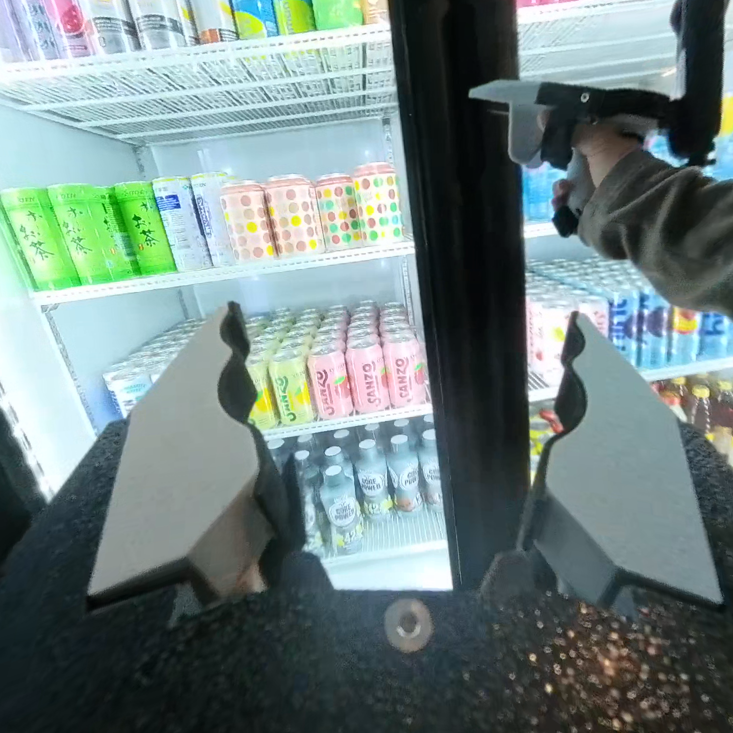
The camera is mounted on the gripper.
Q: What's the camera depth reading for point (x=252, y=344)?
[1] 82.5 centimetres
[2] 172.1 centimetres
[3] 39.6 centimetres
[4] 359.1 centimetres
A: [1]
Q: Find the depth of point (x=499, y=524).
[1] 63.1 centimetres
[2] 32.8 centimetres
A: [1]
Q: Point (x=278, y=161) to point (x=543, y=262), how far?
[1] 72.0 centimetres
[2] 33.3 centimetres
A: [1]
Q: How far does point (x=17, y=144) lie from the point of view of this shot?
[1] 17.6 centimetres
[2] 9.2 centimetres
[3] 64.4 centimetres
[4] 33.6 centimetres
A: [3]
